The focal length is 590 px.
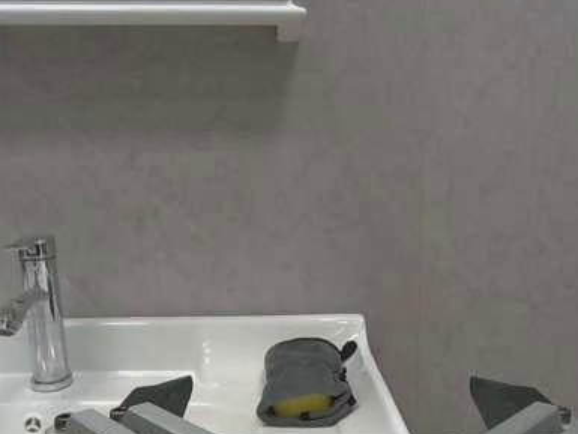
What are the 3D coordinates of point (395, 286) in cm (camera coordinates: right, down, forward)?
(14.9, 9.7, 81.2)

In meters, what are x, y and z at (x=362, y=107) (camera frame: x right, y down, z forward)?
(0.098, -0.145, 0.788)

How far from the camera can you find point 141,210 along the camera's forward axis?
0.788 metres

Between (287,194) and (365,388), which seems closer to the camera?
(365,388)

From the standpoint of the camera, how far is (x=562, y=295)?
82.0 cm

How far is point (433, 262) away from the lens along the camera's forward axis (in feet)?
2.659

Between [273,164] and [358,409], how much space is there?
0.342 meters

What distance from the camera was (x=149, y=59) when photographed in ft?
2.533

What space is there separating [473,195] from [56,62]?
0.578 meters

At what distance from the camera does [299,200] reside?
0.795m

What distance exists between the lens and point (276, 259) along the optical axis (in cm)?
80.0

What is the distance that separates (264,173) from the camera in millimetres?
790

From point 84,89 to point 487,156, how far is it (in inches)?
21.28

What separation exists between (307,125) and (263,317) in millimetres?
264

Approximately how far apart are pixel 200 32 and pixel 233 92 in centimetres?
8.6

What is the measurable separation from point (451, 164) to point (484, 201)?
70mm

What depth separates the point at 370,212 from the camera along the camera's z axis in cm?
80.0

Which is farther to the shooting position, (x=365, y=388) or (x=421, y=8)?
(x=421, y=8)

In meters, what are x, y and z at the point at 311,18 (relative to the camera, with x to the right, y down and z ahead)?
(0.030, -0.256, 0.775)

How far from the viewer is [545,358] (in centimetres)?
83.0

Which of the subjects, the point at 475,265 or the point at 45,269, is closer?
the point at 45,269
